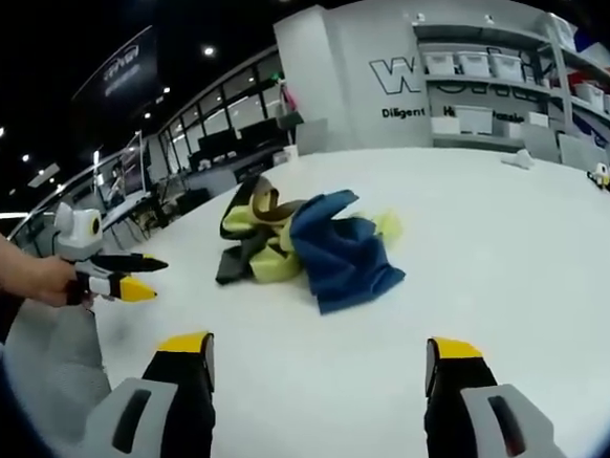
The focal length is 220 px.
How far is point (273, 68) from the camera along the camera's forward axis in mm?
3077

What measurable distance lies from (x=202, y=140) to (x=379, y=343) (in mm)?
3051

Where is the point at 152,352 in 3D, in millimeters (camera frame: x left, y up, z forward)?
(194, -151, 197)

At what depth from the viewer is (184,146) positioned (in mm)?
5114

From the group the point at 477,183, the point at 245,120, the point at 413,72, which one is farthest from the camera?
the point at 245,120

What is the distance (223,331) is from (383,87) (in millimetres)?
2786

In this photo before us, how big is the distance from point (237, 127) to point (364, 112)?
2.80 m

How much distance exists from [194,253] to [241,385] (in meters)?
0.33

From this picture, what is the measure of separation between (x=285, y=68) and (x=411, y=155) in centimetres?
247.6

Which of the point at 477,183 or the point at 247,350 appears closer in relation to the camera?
the point at 247,350

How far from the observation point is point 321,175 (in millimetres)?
721

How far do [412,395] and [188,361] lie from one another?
151 mm

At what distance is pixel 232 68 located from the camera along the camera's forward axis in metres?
3.25

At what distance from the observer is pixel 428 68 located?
4.467 ft

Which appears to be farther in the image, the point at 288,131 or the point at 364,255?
the point at 288,131

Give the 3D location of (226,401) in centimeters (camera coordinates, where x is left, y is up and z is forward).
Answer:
(7.0, -14.8, 14.0)

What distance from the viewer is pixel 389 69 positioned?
1.95m

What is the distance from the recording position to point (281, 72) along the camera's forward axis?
3061 mm

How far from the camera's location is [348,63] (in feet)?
6.96

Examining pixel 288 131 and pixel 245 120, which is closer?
pixel 288 131

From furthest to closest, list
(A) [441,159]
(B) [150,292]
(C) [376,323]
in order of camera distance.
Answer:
(A) [441,159] > (B) [150,292] > (C) [376,323]

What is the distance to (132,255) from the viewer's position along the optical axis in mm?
284

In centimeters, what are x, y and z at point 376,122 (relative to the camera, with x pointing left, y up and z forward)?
(-85.0, 130.2, 236.5)
